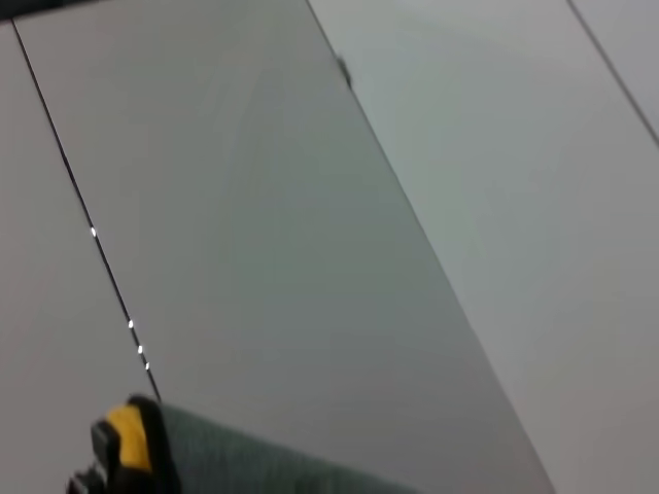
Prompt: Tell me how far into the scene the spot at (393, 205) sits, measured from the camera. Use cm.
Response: About 83 cm.

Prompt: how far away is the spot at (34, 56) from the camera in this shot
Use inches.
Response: About 32 in.

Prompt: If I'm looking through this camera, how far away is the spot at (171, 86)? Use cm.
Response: About 83 cm.

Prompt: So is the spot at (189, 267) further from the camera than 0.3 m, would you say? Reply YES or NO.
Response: YES.

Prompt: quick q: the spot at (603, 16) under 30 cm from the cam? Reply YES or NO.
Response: NO.

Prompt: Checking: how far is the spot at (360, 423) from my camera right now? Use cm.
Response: About 73 cm.

